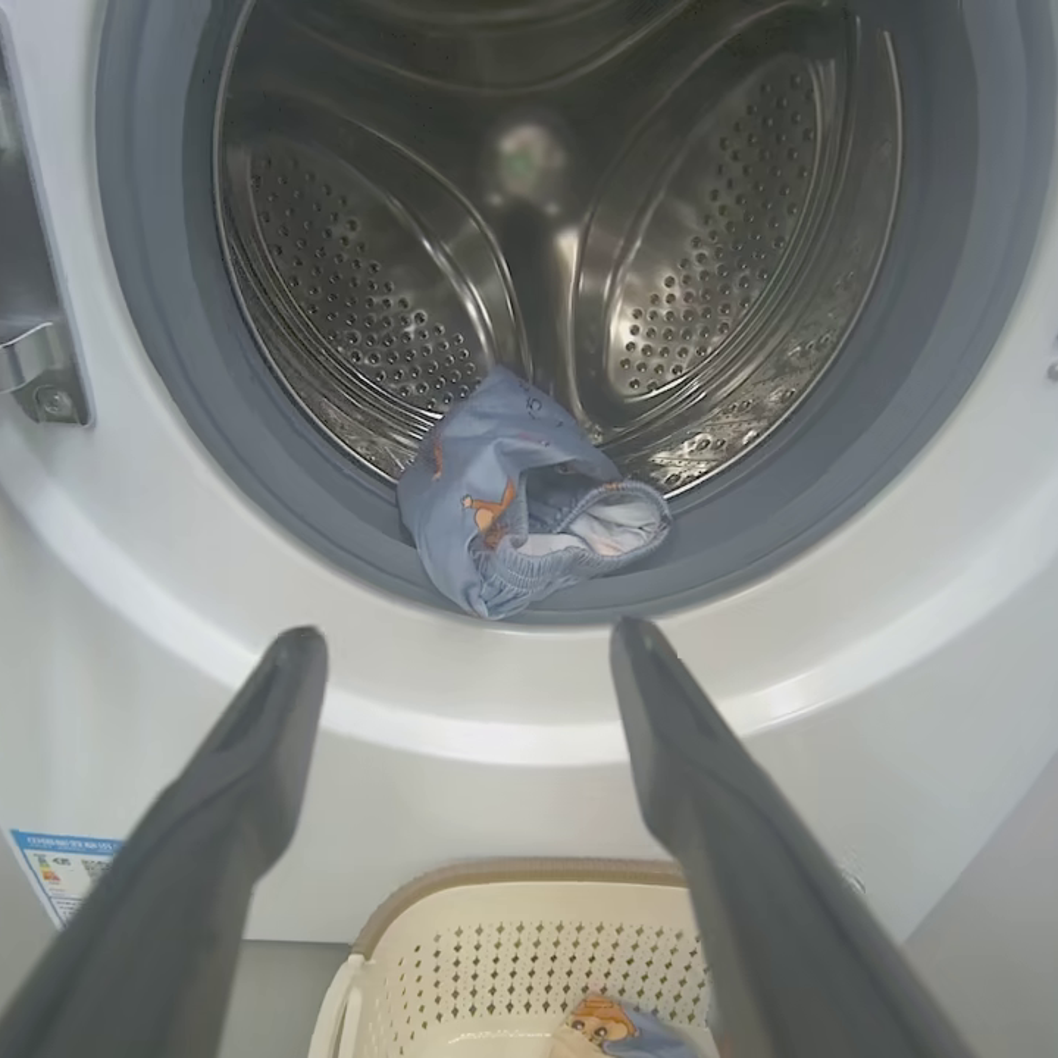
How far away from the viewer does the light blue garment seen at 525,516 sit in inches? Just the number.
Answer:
13.6
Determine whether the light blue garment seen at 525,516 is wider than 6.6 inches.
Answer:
No
